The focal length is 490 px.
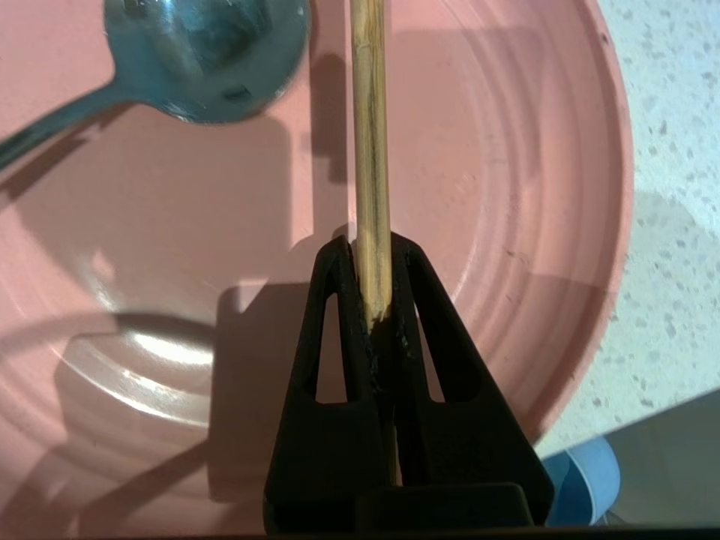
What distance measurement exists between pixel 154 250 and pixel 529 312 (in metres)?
0.114

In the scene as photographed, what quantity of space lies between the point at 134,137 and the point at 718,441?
535 mm

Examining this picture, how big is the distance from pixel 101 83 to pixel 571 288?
152 millimetres

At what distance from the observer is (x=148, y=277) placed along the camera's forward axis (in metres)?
0.146

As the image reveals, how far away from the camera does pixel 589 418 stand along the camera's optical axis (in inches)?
6.74

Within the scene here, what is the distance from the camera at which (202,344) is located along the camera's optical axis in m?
0.146

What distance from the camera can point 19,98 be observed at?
13.8 cm

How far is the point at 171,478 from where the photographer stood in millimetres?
140

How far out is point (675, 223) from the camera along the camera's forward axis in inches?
7.17

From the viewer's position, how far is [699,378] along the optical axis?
0.592 feet

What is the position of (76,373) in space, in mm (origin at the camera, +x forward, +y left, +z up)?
(139, 84, -31)

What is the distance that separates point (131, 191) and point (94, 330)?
4.4cm

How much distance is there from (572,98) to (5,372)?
0.180m

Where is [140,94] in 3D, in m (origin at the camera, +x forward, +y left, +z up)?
(0.142, 0.065, 0.052)

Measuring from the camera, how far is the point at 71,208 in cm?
14.2

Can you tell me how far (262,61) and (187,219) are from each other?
0.053 meters

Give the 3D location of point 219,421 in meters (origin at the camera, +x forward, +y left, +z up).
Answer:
(0.145, 0.043, -0.046)

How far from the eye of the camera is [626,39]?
17.9cm
